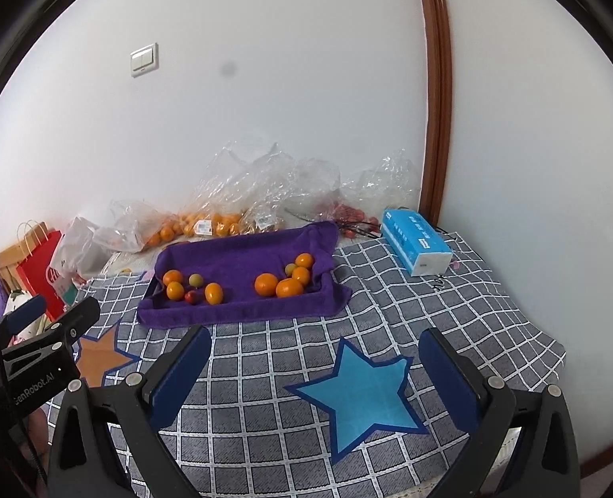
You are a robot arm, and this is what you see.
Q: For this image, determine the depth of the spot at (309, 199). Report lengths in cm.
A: Estimated at 52.8 centimetres.
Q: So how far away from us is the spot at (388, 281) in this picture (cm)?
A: 40.9 centimetres or so.
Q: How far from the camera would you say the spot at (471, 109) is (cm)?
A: Somewhere near 43.6 centimetres.
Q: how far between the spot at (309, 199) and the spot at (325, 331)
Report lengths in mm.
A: 295 millimetres or so.
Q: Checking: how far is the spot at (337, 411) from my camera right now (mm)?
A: About 236 millimetres.
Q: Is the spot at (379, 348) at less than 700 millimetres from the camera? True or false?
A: true
